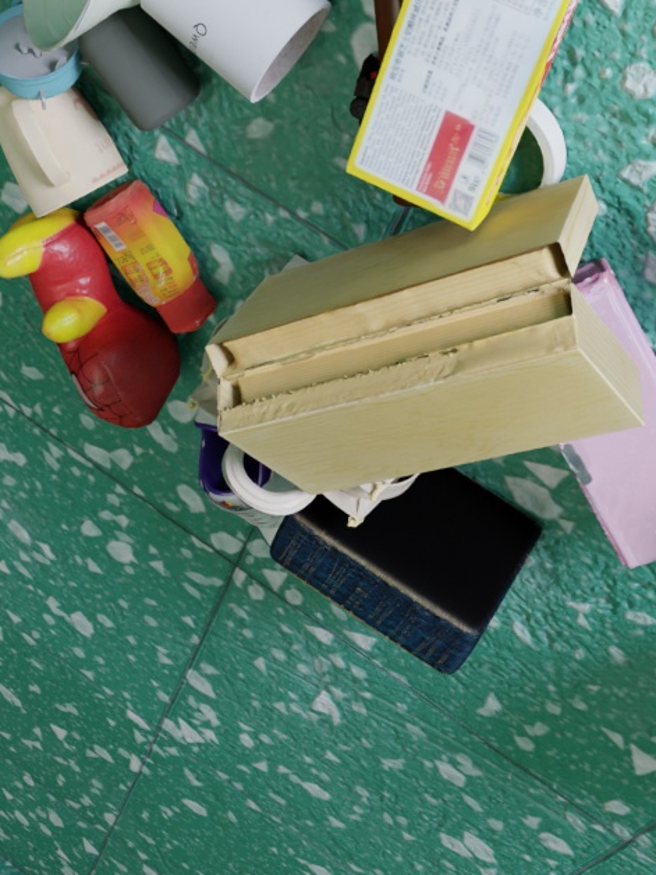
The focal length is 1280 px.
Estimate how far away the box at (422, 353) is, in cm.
83.1
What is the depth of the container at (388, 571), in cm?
107.4
